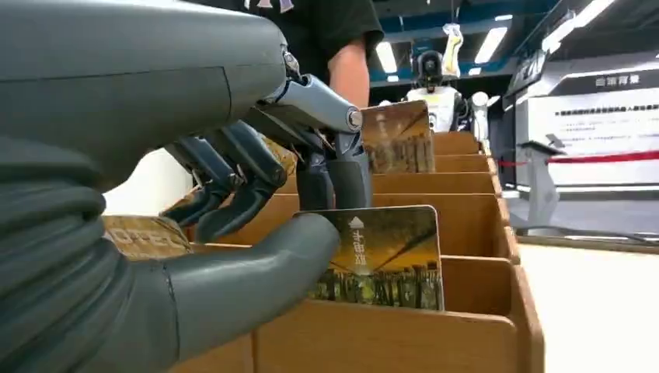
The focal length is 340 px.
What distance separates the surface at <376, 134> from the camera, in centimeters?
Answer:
21.0
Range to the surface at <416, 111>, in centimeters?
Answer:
19.9
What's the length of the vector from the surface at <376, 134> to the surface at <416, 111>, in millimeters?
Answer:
27
